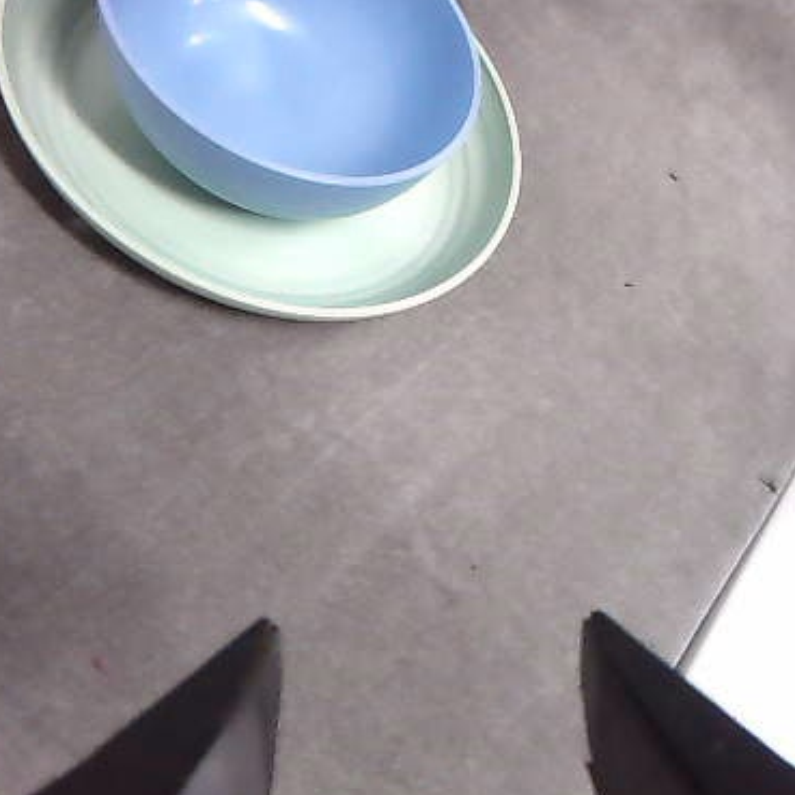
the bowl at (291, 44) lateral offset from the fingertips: 5.9 cm to the left
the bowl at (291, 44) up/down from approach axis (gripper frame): 7.1 cm up
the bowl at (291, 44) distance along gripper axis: 32.6 cm
